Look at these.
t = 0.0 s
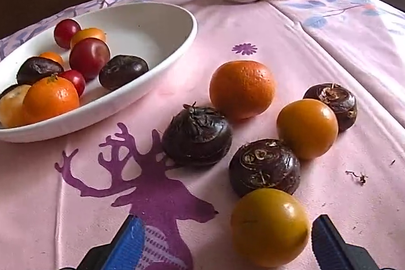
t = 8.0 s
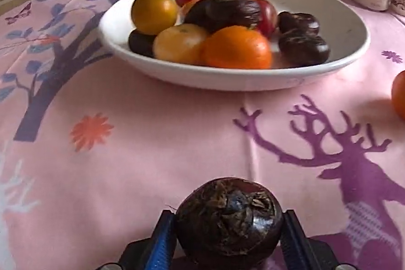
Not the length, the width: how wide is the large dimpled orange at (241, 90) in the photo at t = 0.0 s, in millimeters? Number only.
47
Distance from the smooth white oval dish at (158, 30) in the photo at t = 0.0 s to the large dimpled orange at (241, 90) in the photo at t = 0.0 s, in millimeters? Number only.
183
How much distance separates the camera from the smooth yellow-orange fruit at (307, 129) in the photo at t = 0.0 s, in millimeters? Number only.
159
